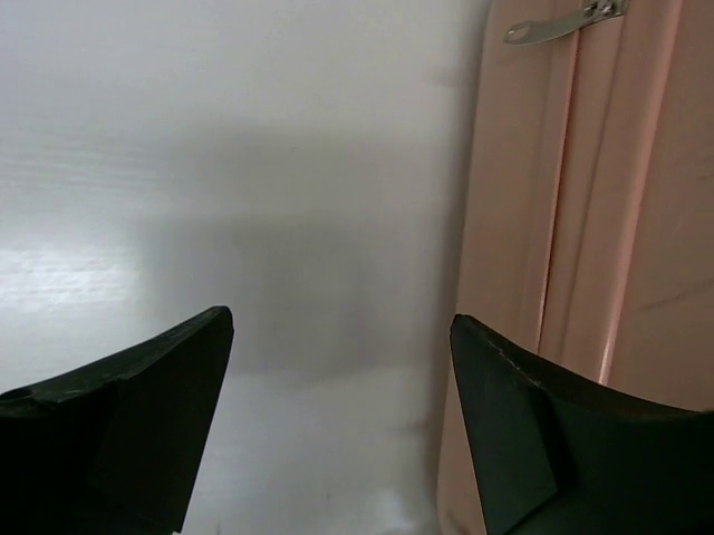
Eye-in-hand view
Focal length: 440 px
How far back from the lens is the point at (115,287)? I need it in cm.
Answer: Approximately 21.2 cm.
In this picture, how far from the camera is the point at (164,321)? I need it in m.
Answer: I'd estimate 0.221 m.
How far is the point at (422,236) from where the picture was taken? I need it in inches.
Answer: Around 10.5 in.
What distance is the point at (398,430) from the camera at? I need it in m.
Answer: It's 0.272 m away.
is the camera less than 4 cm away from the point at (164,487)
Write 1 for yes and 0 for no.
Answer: 0
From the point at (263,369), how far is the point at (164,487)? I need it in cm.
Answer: Just about 14.0 cm.
